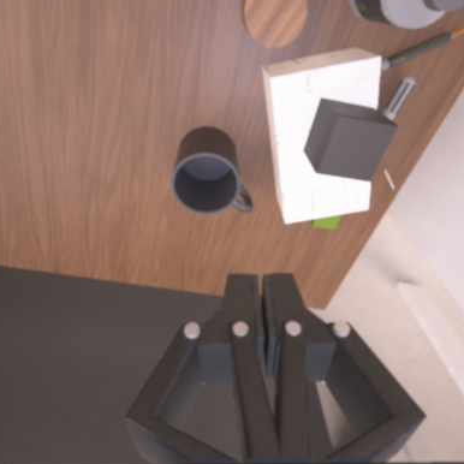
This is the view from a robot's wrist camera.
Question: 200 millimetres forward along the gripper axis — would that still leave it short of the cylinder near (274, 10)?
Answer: yep

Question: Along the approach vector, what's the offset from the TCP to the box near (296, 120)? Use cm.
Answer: It's 22.0 centimetres.

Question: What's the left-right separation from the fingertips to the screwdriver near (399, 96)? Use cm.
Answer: Just about 17.3 centimetres to the right.

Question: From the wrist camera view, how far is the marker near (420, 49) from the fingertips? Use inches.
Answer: roughly 13.2 inches

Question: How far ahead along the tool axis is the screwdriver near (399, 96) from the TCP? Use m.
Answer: 0.274 metres.

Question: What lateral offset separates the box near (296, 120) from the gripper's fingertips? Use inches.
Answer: 2.0 inches to the right, more or less.

